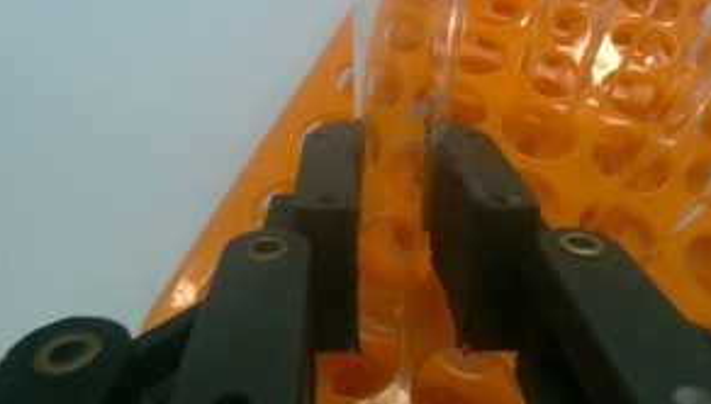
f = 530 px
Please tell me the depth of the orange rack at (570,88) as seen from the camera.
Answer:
That's 14.0 cm.
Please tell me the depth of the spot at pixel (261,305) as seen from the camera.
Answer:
That's 6.4 cm.
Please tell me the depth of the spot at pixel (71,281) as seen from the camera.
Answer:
That's 16.1 cm.
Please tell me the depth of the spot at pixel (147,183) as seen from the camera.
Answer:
That's 18.1 cm.
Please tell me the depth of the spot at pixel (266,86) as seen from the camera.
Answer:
That's 20.7 cm.
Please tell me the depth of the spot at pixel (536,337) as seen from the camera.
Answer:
That's 7.6 cm.
